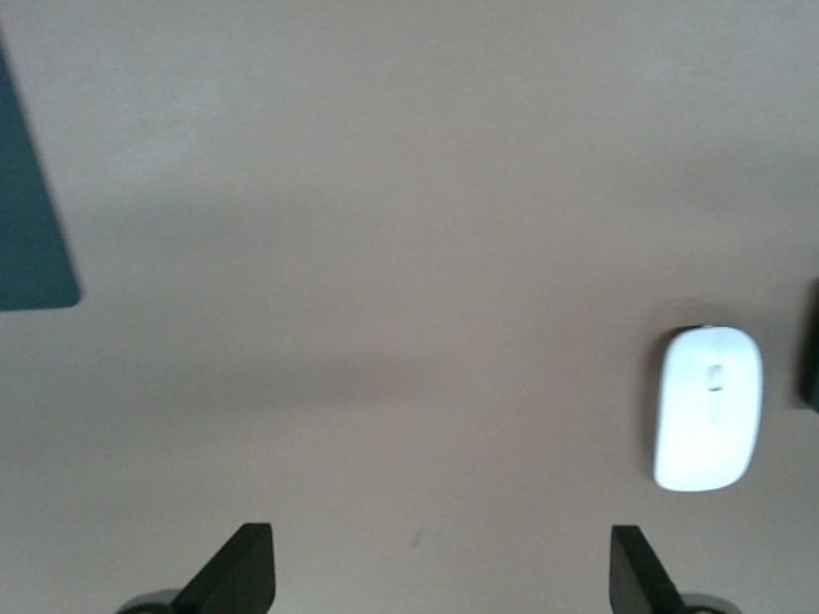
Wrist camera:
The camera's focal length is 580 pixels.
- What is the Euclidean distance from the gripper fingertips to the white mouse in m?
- 0.228 m
